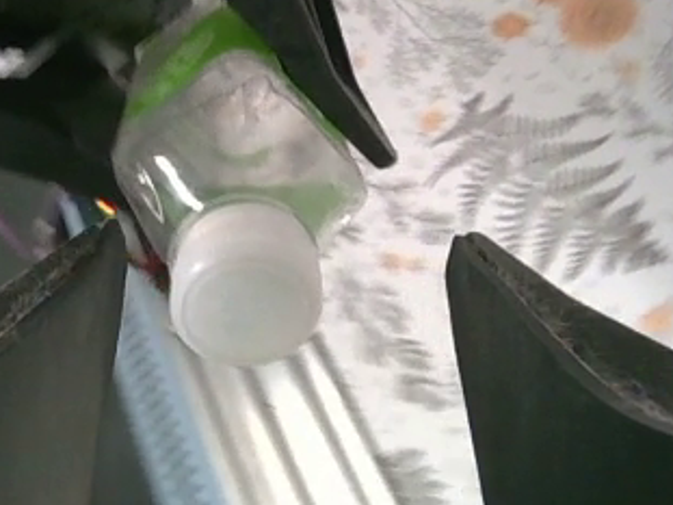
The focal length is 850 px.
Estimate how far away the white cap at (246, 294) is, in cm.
18.3
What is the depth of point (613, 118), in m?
0.497
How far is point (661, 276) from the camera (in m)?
0.446
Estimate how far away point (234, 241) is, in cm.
17.9
